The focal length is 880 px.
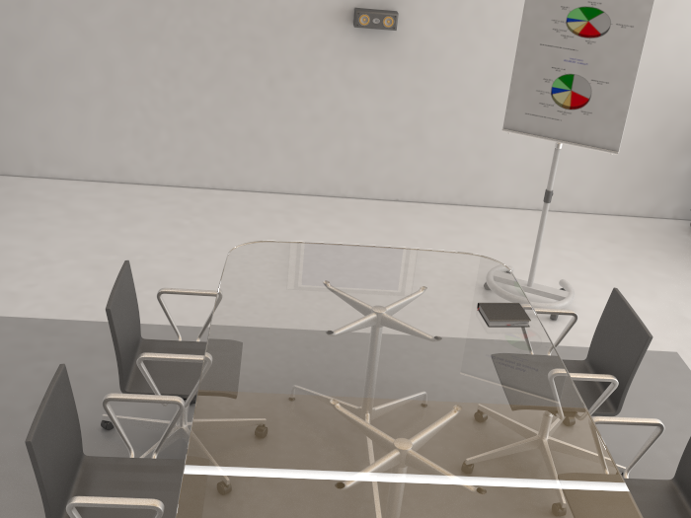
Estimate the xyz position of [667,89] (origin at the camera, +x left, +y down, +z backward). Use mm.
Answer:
(-2391, -1259, -6517)

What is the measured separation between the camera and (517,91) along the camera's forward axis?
4.98m

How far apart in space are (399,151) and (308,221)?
93cm

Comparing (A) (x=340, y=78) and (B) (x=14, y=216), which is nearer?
(B) (x=14, y=216)

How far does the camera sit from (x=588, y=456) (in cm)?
285

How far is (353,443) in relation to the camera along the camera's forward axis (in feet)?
9.17

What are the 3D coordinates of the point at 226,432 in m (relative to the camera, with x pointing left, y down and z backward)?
(0.38, 0.55, -2.79)

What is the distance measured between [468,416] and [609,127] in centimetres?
248

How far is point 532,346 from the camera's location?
3464mm

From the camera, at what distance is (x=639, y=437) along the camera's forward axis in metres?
4.21

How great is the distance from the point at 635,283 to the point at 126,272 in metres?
3.58

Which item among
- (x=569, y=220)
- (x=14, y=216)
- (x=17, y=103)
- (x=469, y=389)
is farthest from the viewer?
(x=569, y=220)

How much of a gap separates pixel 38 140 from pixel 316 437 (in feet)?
14.7

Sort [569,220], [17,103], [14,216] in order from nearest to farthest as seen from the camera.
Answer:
[14,216], [17,103], [569,220]

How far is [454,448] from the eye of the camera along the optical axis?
2819mm

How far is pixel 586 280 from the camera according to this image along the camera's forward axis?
228 inches

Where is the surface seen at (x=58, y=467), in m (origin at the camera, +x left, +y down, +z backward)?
(0.91, 0.66, -2.77)

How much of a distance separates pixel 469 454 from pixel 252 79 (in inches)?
164

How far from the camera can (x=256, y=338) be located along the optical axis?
10.9 ft

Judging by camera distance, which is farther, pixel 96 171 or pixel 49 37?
pixel 96 171

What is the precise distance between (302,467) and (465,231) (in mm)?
3921

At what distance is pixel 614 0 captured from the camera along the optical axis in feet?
15.1
